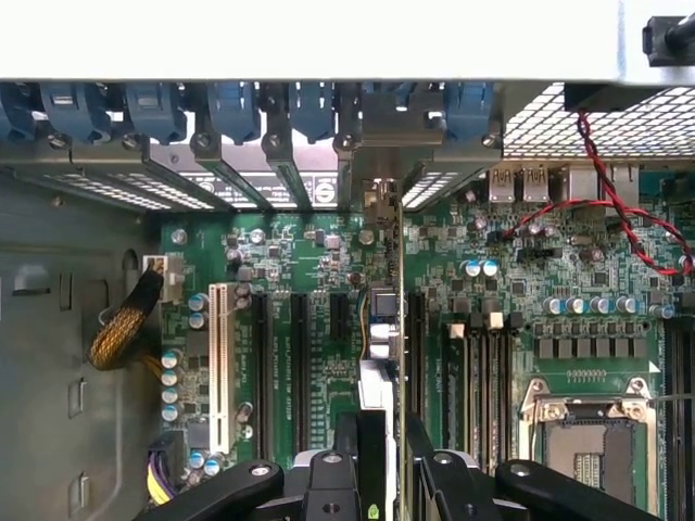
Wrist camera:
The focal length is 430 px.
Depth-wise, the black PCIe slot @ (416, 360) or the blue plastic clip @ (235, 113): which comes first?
The blue plastic clip
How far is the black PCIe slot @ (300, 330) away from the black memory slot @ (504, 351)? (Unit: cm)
11.0 centimeters
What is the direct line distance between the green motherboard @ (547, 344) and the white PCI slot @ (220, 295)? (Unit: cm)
17.4 centimeters
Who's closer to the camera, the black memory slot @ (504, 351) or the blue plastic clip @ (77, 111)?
The blue plastic clip
